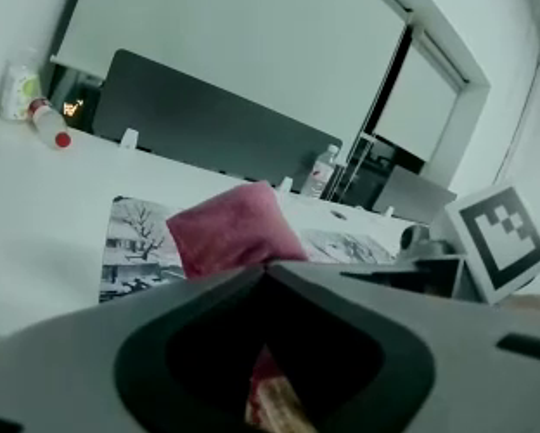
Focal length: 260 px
Need depth of the spot at pixel [364, 328] from the camera. (in cm)
Answer: 7.1 centimetres
I'd like the distance from the camera to the spot at pixel [395, 200]. (in cm)
Answer: 125.4 centimetres
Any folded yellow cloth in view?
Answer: No
Taking depth into account, what's the distance between the cloth seen at [232, 227] and the spot at pixel [253, 104] (cm)?
Answer: 63.0 centimetres
